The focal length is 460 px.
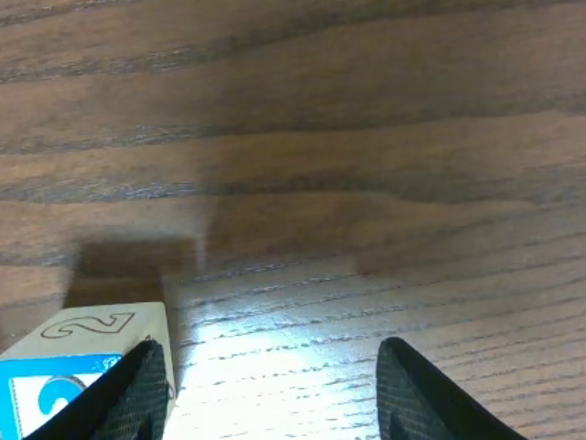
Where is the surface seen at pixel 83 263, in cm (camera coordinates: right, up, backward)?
(-5.5, -1.1, -11.7)

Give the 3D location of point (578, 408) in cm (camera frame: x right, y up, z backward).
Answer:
(7.4, -4.9, -12.3)

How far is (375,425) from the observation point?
124 millimetres

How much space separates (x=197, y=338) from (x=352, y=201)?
0.054m

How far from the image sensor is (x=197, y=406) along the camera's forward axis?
4.85 inches

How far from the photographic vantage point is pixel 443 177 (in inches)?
4.47

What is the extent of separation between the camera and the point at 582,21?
4.24 inches

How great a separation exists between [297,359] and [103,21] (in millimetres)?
98

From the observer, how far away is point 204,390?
0.402 feet

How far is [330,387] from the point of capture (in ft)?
0.401

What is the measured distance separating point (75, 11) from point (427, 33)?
0.280ft

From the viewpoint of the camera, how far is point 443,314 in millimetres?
119

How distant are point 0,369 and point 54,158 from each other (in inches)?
2.03

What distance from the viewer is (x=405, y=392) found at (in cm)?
7.8

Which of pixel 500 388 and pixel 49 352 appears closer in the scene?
pixel 49 352

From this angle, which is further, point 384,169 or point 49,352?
point 384,169

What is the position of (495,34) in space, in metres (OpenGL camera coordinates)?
(0.047, 0.044, -0.108)

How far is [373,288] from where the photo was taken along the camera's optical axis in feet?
0.387

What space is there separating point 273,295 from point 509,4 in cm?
9.0
